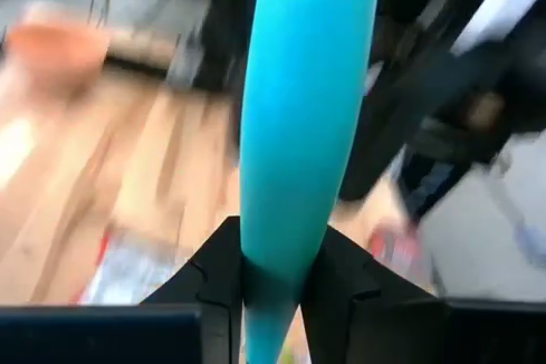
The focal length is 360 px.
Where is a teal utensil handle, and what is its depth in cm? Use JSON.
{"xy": [309, 49], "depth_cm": 5.7}
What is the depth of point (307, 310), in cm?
8.2
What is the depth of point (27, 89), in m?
0.577
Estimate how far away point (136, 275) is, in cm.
36.7
